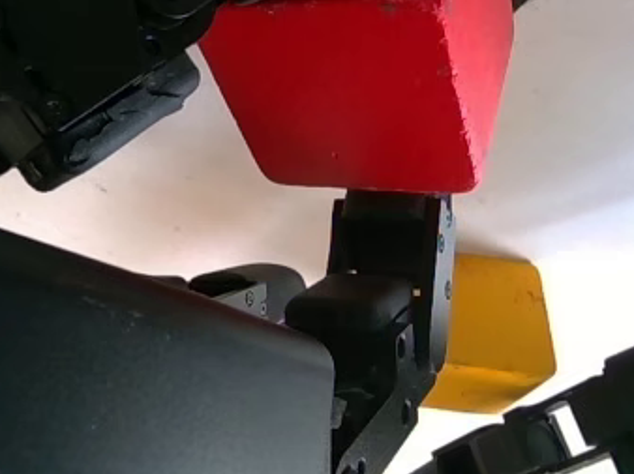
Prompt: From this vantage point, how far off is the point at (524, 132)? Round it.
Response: 23 centimetres

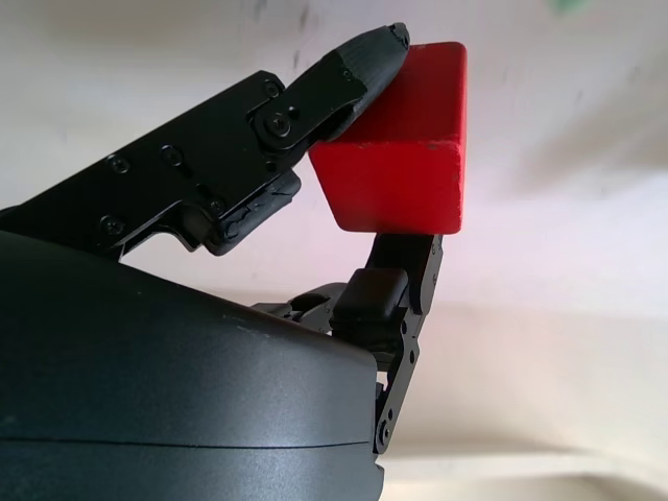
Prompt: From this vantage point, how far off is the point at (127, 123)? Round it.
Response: 25 centimetres

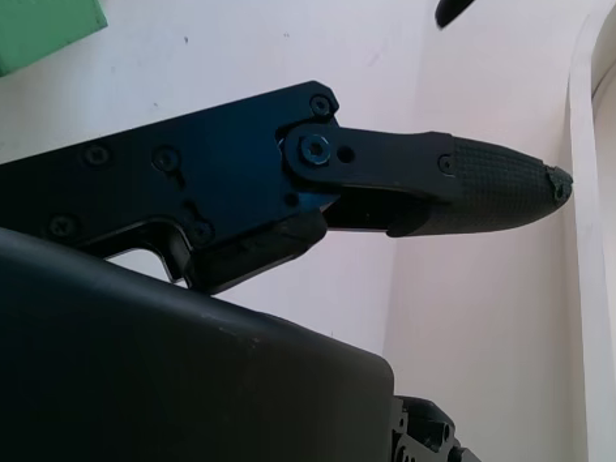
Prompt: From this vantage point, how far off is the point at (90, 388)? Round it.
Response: 6 centimetres

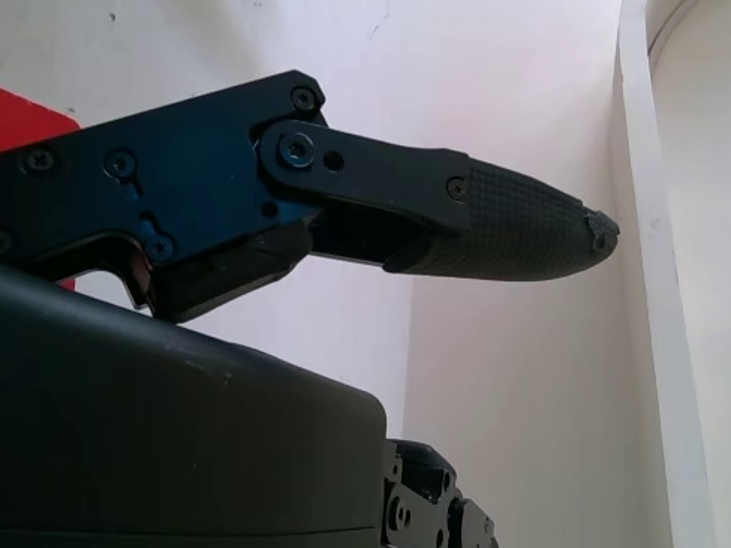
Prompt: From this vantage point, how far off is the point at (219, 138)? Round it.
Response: 9 centimetres

